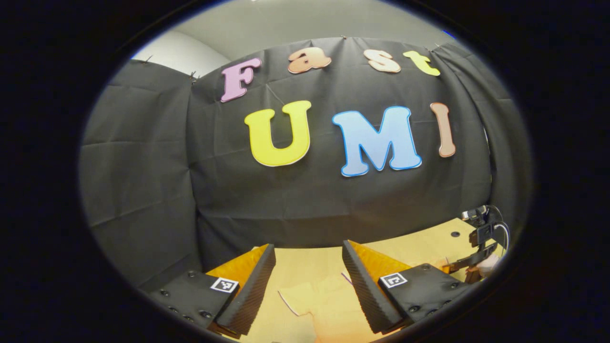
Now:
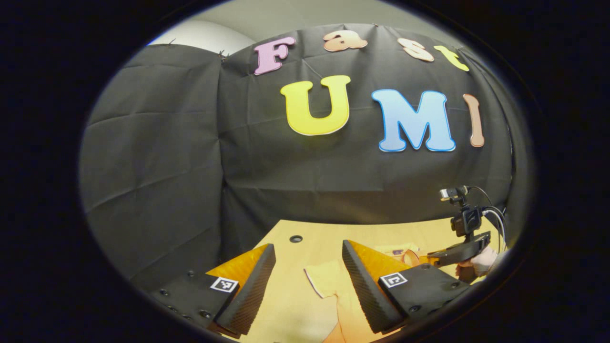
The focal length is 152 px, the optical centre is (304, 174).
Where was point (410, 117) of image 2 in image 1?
[372, 138]
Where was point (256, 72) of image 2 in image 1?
[222, 99]
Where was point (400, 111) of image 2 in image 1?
[361, 134]
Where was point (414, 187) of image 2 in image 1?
[381, 207]
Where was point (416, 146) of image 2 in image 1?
[380, 167]
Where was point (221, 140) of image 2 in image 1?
[191, 171]
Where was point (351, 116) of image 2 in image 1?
[312, 143]
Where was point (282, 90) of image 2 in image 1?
[246, 120]
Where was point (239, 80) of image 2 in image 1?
[207, 107]
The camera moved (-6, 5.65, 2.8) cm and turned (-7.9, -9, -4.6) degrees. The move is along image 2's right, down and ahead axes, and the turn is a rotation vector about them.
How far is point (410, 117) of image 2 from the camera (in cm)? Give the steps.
In image 1: (372, 138)
Lens distortion: too large to triangulate
Estimated depth ≈ 55.5 cm
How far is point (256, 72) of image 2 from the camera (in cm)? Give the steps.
In image 1: (222, 99)
Lens distortion: too large to triangulate
Estimated depth ≈ 92.1 cm
